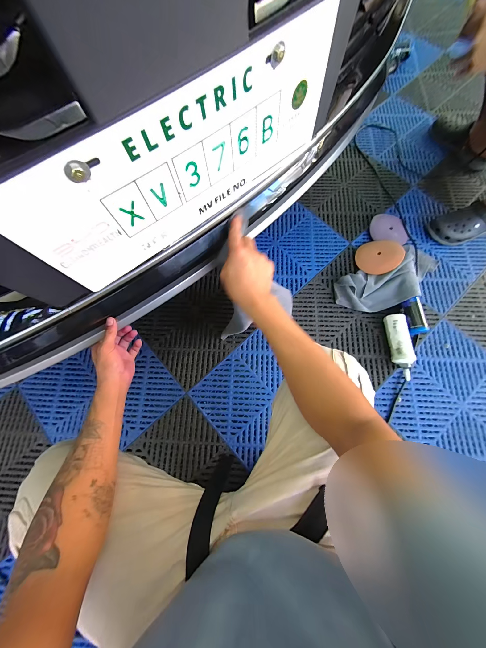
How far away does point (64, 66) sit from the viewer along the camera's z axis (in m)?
0.142

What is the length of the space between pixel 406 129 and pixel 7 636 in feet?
5.651

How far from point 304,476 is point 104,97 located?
0.479m

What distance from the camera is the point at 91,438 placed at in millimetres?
335

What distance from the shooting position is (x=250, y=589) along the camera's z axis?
0.706ft

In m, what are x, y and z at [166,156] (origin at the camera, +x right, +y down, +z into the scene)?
(-0.075, -0.166, 0.219)

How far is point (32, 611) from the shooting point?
0.680 feet

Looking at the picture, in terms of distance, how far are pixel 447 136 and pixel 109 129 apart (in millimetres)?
1416

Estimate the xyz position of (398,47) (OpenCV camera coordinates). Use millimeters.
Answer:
(773, -1375, 1099)

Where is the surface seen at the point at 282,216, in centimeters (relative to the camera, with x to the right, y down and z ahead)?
(15.9, -42.8, 88.1)

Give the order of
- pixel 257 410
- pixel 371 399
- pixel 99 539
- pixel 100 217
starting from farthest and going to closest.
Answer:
pixel 257 410, pixel 371 399, pixel 99 539, pixel 100 217

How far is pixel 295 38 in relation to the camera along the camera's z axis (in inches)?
8.65

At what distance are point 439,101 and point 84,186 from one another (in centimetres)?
167.5

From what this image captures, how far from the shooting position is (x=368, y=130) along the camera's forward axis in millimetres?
1017

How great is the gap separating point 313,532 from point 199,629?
19.3 cm

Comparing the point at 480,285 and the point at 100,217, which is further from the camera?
the point at 480,285

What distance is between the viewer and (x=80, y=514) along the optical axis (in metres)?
0.278

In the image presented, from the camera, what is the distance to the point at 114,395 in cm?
37.9

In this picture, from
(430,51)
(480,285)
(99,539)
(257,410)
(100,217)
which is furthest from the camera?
(430,51)

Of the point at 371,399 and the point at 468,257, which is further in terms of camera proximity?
the point at 468,257

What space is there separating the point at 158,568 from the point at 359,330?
75.2 centimetres

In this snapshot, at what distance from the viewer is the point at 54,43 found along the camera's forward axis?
13.2cm

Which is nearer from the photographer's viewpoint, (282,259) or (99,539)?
(99,539)
